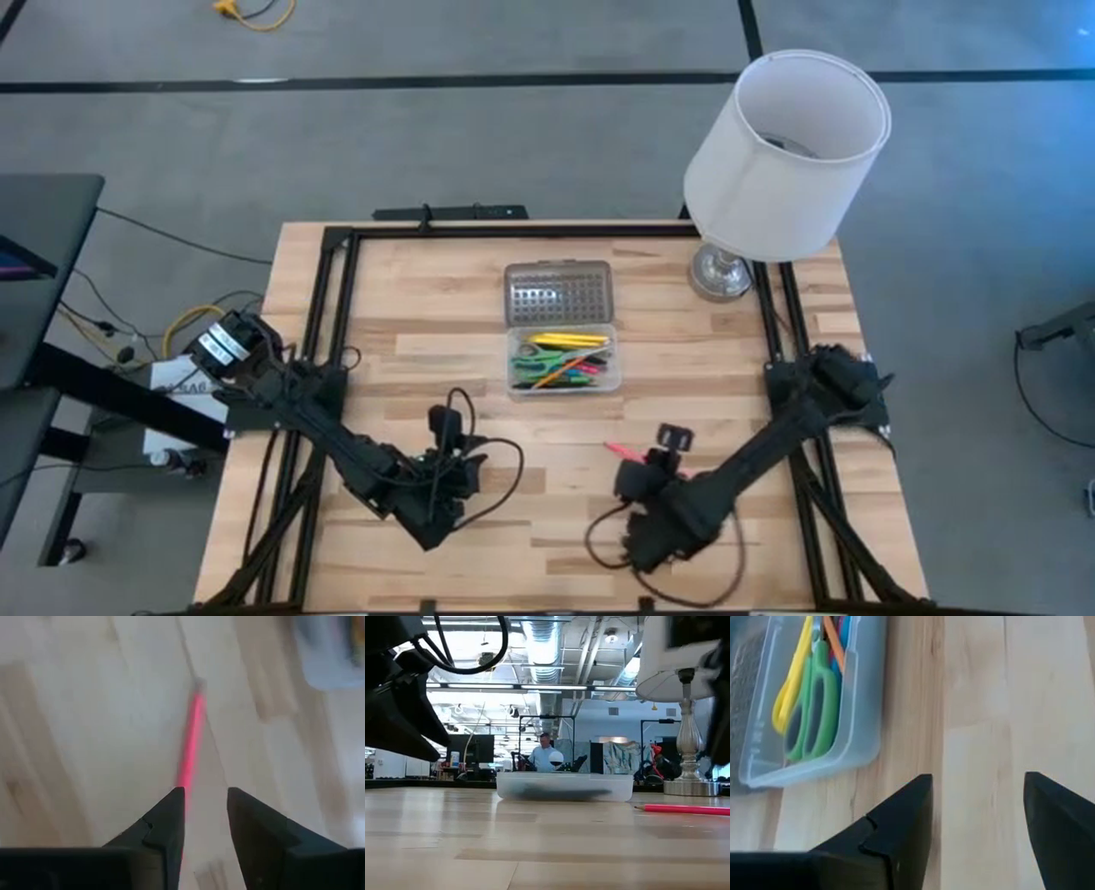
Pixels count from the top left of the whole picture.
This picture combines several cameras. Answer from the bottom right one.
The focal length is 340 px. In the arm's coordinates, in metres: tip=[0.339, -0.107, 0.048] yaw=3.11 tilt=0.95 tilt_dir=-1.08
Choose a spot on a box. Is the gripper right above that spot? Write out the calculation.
Box: at (866, 696)
Spot straight below the gripper: (1047, 817)
Offset right in the picture: about -0.106 m
Offset up in the picture: about 0.088 m
Picture right, in the arm's axes = (cos(yaw), sin(yaw)) = (cos(3.11), sin(3.11)) = (-1.000, 0.032)
Picture up, in the arm's axes = (-sin(yaw), cos(yaw)) = (-0.032, -1.000)
Move = offset right * picture right + offset up * picture up = -0.106 * (-1.000, 0.032) + 0.088 * (-0.032, -1.000) = (0.103, -0.091) m
Target = tip + move = (0.339, -0.107) + (0.103, -0.091) = (0.442, -0.198) m
Distance to move = sqrt(0.103^2 + (-0.091)^2) = 0.137 m
Lined up (within 0.02 m)? 0.137 >= 0.02, so no
